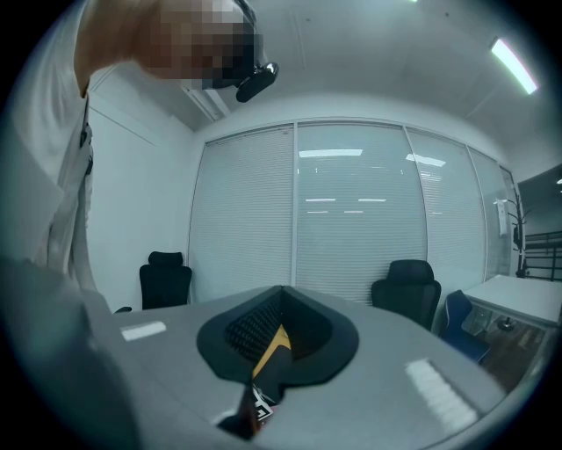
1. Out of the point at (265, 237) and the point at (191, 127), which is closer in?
point at (265, 237)
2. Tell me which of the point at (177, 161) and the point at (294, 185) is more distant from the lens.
point at (177, 161)
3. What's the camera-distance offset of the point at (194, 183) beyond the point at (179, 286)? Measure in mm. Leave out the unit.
293
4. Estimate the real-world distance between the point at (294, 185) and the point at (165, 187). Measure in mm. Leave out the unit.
1376
